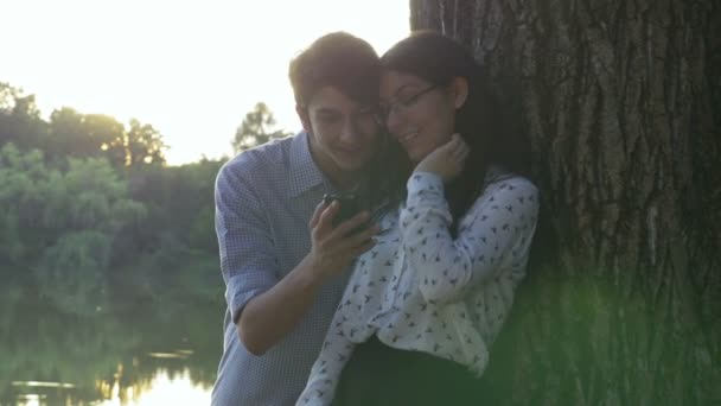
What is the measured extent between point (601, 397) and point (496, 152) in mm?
542

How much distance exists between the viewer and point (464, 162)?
2271 millimetres

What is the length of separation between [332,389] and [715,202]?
867 mm

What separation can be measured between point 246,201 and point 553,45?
0.76 meters

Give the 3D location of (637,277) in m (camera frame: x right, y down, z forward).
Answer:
(0.55, 0.15, 2.26)

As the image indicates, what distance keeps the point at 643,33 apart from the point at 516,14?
0.28m

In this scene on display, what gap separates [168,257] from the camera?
3959cm

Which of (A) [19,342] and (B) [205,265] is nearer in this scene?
(A) [19,342]

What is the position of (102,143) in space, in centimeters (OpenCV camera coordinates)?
(-1192, -277, 5225)

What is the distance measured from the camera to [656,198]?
2.25 meters

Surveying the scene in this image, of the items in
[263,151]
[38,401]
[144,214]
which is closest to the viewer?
[263,151]

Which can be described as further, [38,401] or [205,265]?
[205,265]

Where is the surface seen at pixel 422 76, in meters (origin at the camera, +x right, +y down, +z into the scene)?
(0.13, -0.26, 2.30)

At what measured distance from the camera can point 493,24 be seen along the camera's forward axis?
246 cm

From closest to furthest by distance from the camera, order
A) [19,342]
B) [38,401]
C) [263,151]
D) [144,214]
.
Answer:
[263,151], [38,401], [19,342], [144,214]

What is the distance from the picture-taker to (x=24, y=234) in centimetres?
3681

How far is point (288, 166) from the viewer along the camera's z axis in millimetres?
2656

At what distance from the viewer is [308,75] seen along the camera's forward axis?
260 centimetres

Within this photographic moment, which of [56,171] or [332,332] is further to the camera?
[56,171]

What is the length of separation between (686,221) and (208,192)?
42.2 meters

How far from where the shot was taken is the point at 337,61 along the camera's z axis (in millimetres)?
2553

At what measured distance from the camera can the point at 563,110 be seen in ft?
7.65

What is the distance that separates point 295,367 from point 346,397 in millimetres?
324
